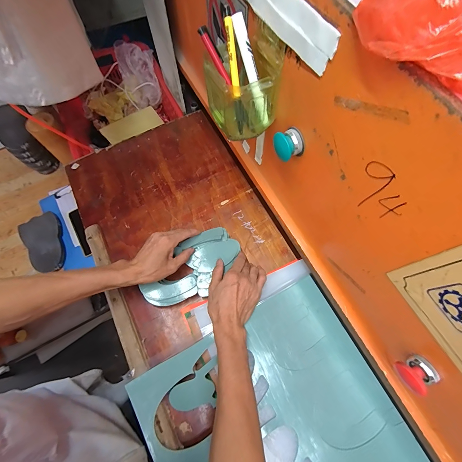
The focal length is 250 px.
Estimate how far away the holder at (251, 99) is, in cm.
32.2
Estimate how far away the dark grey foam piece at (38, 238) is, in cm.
77.2
